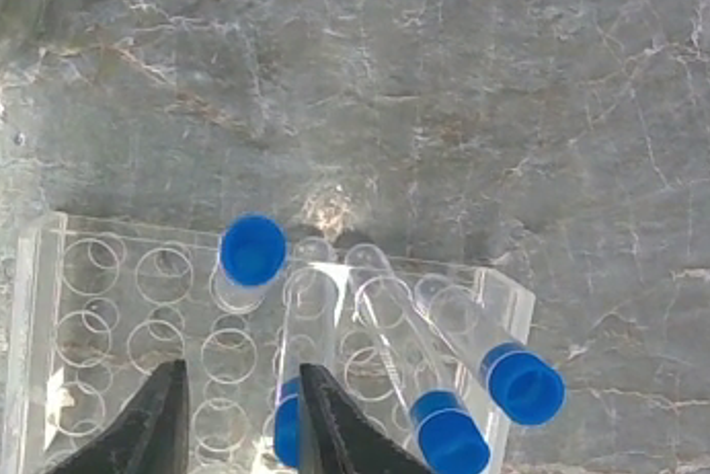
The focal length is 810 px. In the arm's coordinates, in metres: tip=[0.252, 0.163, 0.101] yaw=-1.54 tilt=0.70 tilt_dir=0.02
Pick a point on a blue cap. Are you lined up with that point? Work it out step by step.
Blue cap: pixel (452, 444)
Going straight down, the gripper lands at: (243, 291)
Offset right in the picture: about 0.041 m
Offset up in the picture: about -0.017 m
Picture right, in the arm's axes = (cos(yaw), sin(yaw)) = (cos(-1.54), sin(-1.54)) = (0.031, -1.000)
Picture up, in the arm's axes = (-sin(yaw), cos(yaw)) = (1.000, 0.031)
Move = offset right * picture right + offset up * picture up = 0.041 * (0.031, -1.000) + (-0.017) * (1.000, 0.031) = (-0.016, -0.042) m
Target = tip + move = (0.252, 0.163) + (-0.016, -0.042) = (0.236, 0.121) m
Distance to move = sqrt((-0.016)^2 + (-0.042)^2) = 0.045 m
Lined up (within 0.02 m)? 0.045 >= 0.02, so no
